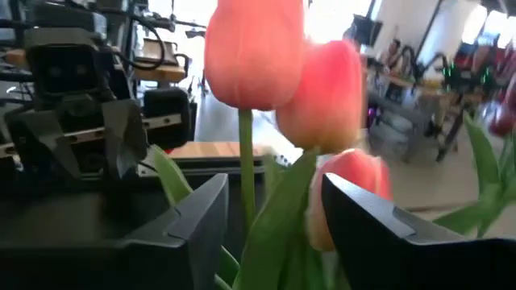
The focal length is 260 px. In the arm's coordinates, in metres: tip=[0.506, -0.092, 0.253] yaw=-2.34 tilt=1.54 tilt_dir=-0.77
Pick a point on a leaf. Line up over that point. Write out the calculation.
Leaf: at (287, 217)
Where the gripper would land: below the image
Error right in the image ≈ 0.010 m
Error up in the image ≈ 0.014 m
Image right, in the arm's axes = (cos(yaw), sin(yaw)) = (cos(-2.34), sin(-2.34)) = (-0.696, -0.718)
Image up, in the arm's axes = (-sin(yaw), cos(yaw)) = (0.718, -0.696)
Move = error right × image right + error up × image up = 0.010 × (-0.696, -0.718) + 0.014 × (0.718, -0.696) = (0.003, -0.017) m
Goal = tip + move = (0.506, -0.092) + (0.003, -0.017) = (0.509, -0.109) m
Length of the move = √(0.003² + (-0.017)²) = 0.017 m
Lined up already (within 0.02 m)? 0.017 < 0.02, so yes
